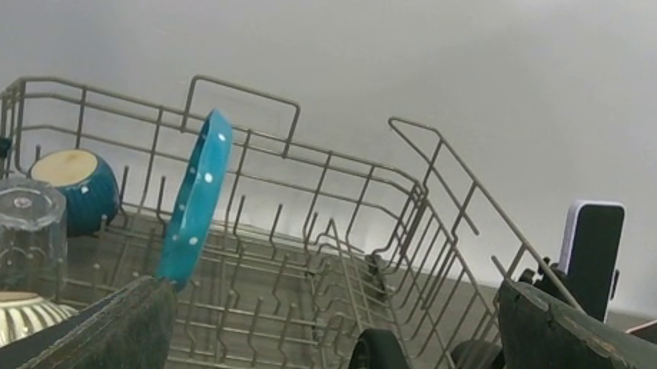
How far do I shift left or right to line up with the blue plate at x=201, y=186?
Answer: left: 11.9 cm
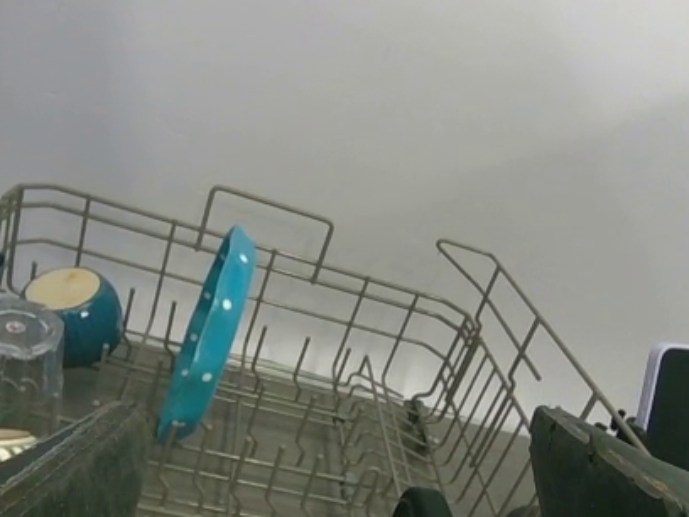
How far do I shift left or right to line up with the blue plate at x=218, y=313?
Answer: left: 9.3 cm
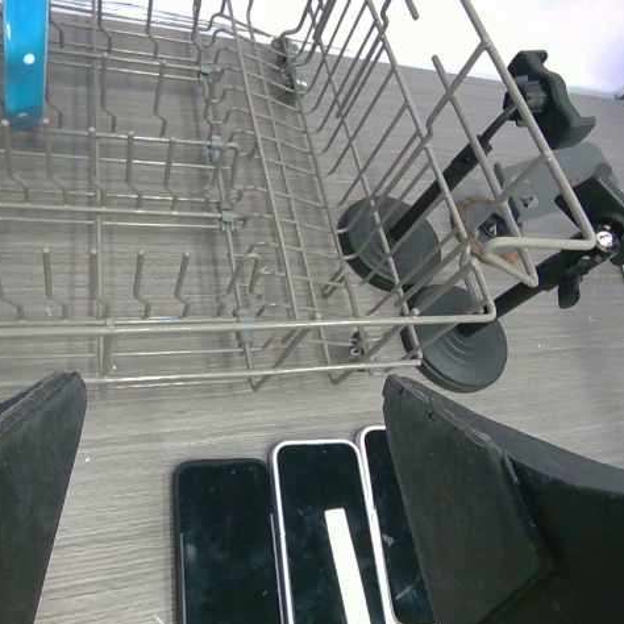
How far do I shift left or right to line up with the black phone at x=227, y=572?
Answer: left: 0.9 cm
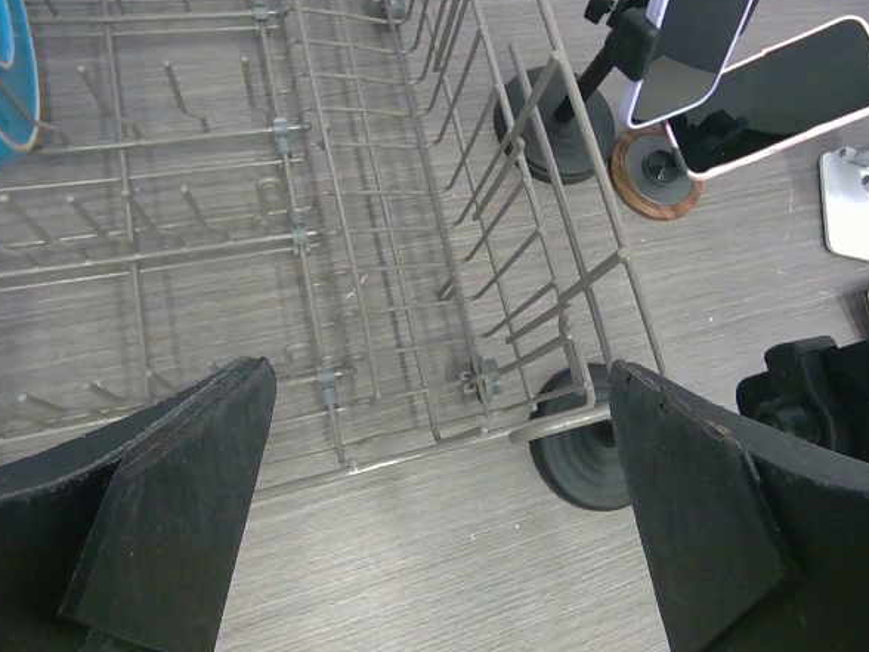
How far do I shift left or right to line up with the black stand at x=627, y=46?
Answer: right: 10.5 cm
